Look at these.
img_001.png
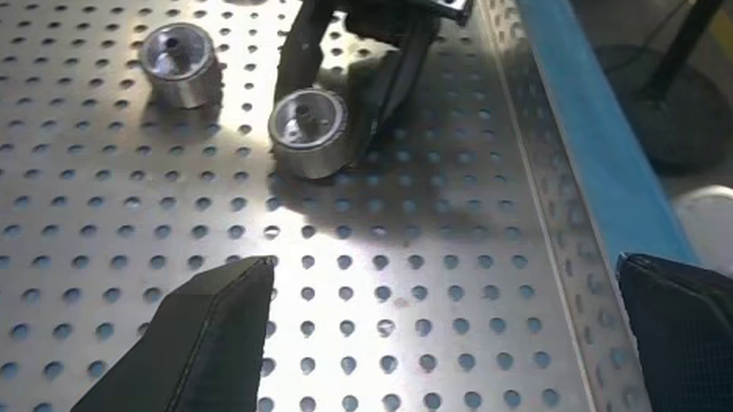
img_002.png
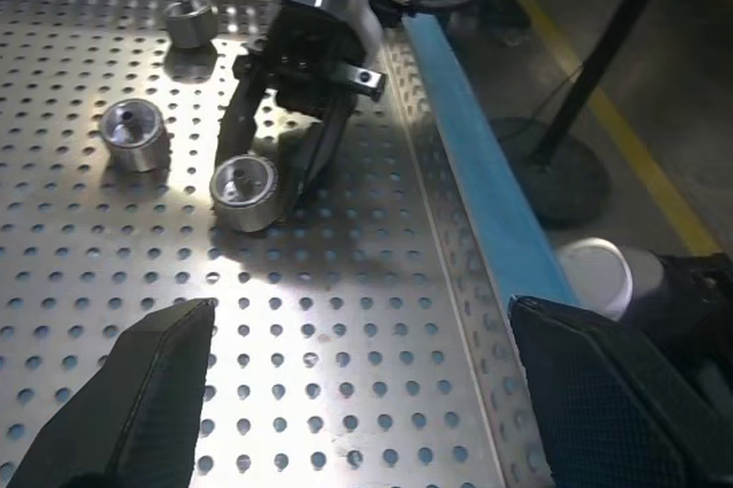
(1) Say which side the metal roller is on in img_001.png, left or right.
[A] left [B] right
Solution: [A]
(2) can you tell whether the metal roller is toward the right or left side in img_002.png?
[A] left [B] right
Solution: [A]
